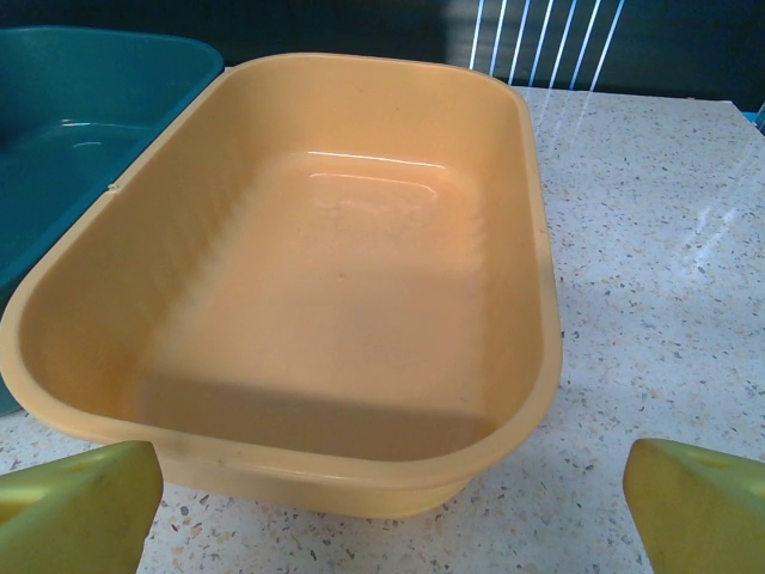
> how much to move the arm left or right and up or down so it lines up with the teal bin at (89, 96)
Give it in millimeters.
201 millimeters left and 52 millimeters up
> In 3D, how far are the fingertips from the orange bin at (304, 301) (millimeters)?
139 millimeters
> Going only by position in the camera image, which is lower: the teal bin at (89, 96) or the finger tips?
The finger tips
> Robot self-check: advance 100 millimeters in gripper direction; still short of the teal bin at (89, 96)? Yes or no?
Yes
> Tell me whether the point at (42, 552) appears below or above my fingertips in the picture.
Below
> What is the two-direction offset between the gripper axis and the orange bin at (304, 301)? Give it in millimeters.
40 millimeters left and 31 millimeters down
